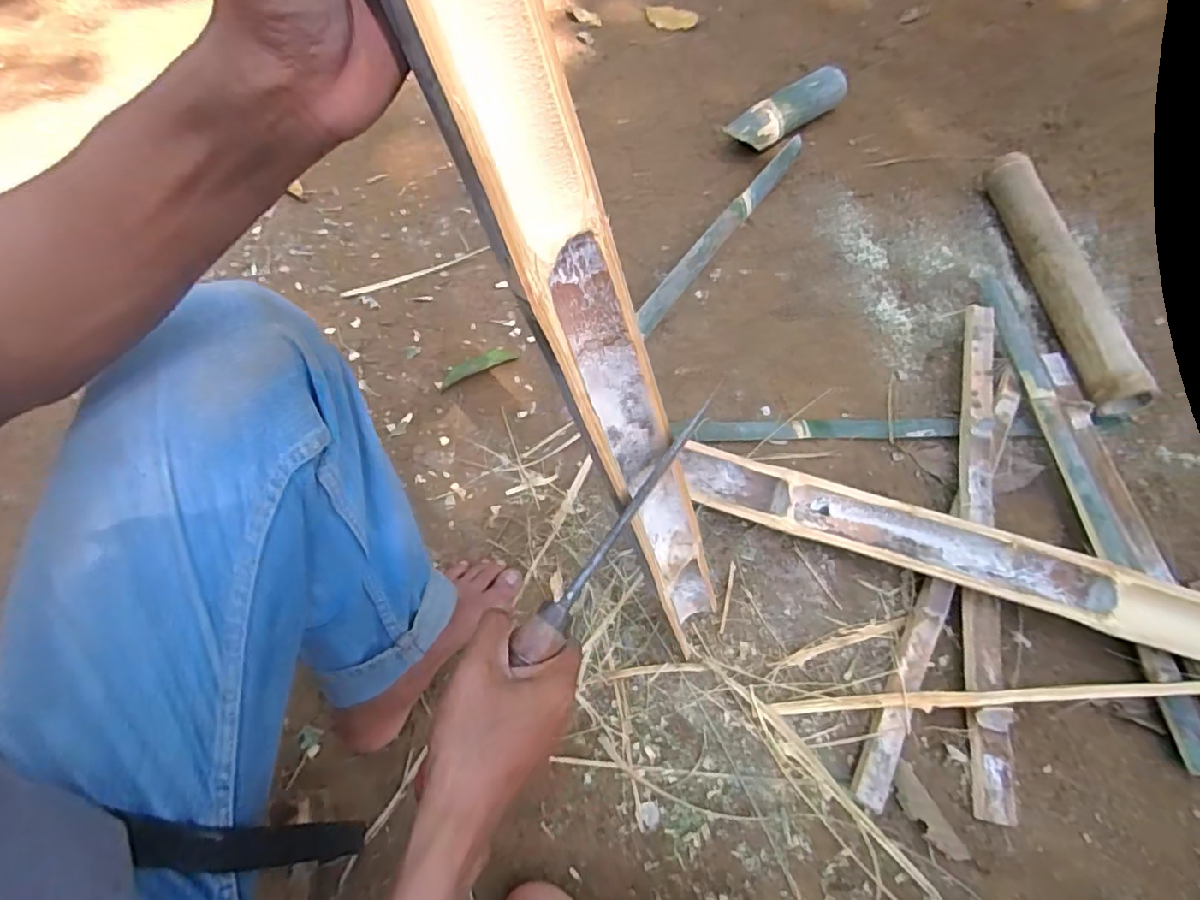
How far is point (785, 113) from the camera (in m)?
1.104
